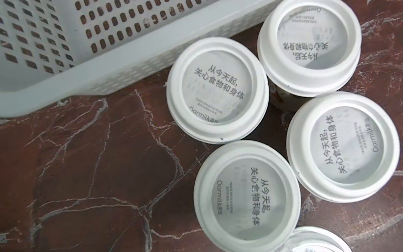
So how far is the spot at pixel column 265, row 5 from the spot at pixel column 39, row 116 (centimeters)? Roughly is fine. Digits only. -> 24
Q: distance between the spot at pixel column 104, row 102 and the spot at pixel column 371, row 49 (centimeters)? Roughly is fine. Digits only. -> 28
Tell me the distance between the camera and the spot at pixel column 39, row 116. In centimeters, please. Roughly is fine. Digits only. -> 26
